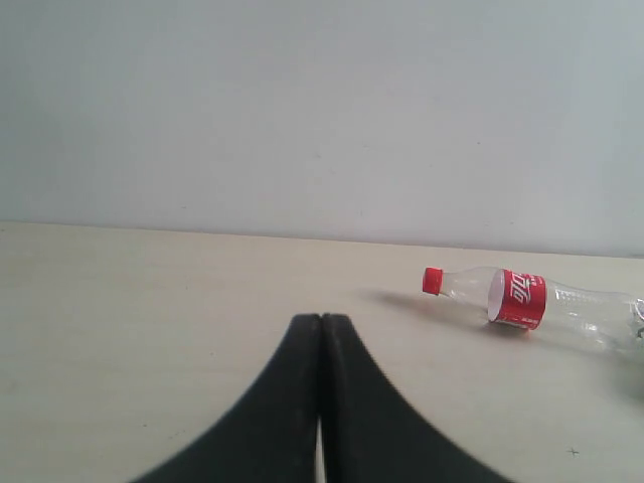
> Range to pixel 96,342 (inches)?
17.6 in
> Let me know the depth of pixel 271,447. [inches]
2.6 in
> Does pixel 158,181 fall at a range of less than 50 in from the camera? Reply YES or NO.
YES
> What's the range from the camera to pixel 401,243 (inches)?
29.9 in
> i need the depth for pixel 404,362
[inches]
18.2 in
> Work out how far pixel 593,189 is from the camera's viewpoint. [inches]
30.2 in
